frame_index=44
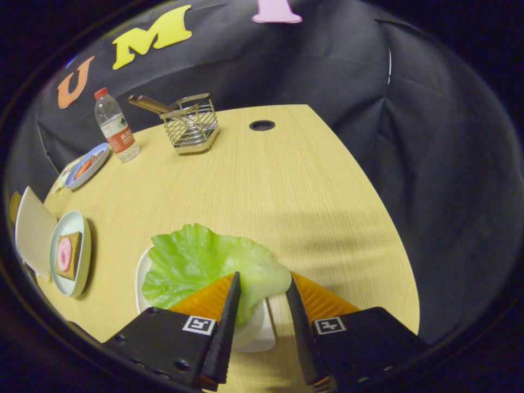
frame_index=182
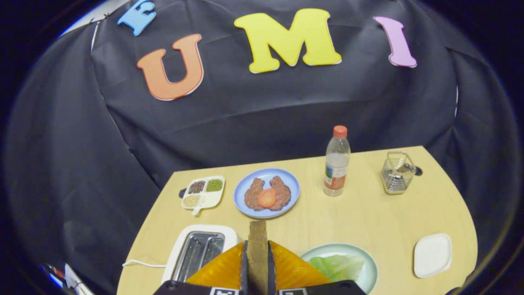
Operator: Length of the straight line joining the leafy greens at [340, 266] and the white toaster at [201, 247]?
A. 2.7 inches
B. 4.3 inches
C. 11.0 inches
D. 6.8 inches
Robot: C. 11.0 inches
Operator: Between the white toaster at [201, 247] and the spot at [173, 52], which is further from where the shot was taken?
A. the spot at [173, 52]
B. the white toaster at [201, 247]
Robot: A. the spot at [173, 52]
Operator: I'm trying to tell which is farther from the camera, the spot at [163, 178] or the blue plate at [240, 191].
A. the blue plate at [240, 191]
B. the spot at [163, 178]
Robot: B. the spot at [163, 178]
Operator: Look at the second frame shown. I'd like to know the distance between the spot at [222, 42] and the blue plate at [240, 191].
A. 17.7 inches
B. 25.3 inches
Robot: B. 25.3 inches
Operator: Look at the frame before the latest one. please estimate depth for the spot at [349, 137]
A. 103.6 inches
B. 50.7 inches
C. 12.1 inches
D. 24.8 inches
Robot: D. 24.8 inches
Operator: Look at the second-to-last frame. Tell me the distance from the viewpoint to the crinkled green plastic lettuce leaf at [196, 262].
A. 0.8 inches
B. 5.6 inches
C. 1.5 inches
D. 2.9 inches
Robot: B. 5.6 inches
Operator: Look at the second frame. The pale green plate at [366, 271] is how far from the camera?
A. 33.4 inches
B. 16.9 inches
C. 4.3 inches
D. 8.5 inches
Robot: D. 8.5 inches
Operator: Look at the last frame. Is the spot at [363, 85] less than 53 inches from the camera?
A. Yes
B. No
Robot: A. Yes
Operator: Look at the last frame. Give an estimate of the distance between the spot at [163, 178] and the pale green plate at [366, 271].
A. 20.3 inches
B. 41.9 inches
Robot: B. 41.9 inches
